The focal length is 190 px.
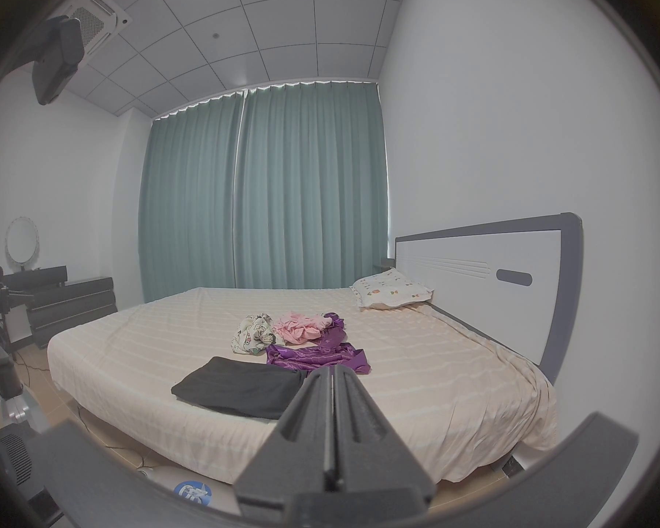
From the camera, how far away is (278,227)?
199.6 cm

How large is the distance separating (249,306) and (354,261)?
48.45 inches

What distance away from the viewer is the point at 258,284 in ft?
6.70

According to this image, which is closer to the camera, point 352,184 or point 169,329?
point 169,329

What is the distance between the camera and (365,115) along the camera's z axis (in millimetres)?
1880

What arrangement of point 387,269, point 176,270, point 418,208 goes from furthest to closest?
point 176,270
point 387,269
point 418,208

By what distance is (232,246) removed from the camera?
199.4 centimetres

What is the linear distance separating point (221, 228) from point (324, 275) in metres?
1.29

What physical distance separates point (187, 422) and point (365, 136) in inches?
99.53

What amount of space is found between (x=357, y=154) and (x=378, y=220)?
2.536 ft

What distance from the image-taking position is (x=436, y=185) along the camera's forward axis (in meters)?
0.99

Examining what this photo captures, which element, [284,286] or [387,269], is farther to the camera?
[284,286]

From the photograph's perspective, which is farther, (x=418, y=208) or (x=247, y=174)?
(x=247, y=174)

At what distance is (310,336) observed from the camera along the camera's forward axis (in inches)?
26.95

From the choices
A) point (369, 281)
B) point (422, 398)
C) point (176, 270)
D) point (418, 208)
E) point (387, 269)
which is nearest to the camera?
point (422, 398)

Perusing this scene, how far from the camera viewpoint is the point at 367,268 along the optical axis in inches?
81.32

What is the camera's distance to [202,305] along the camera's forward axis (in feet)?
3.69

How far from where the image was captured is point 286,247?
2015mm

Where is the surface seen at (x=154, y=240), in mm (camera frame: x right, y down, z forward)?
(-2313, -326, 1948)

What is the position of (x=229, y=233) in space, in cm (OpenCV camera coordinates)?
(-112.9, -34.4, 198.1)

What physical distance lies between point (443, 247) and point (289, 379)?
96.1cm

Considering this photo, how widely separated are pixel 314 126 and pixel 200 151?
4.738 ft

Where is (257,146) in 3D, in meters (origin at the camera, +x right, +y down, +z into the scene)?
(-0.824, -1.352, 1.901)
